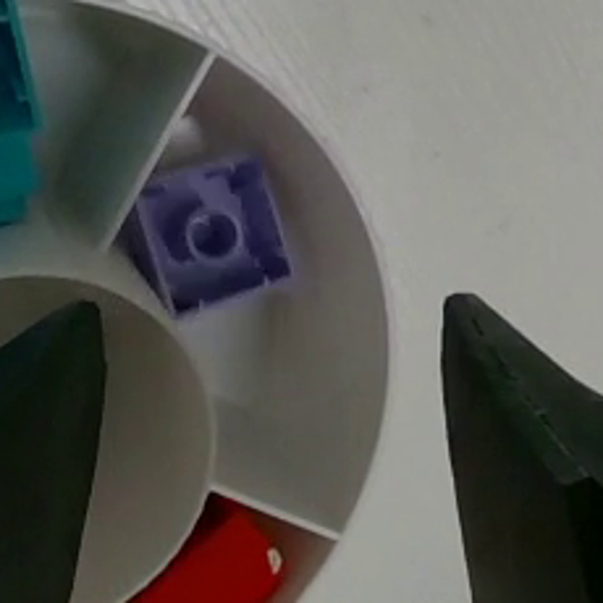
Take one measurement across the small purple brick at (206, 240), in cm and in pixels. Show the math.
Real size ~ 2.6 cm
Edges: (182, 169), (226, 299)
Apparent size = sqrt((226 - 182)**2 + (299 - 169)**2) = 137 px
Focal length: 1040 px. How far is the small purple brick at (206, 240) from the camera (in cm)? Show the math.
Depth = focal length * real size / apparent size = 1040 * 2.6 / 137 = 19.7 cm
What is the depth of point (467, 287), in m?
0.324
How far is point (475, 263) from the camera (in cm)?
32.3
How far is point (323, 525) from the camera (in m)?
0.212
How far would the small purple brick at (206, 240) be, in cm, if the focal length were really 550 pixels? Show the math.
Depth = focal length * real size / apparent size = 550 * 2.6 / 137 = 10.4 cm
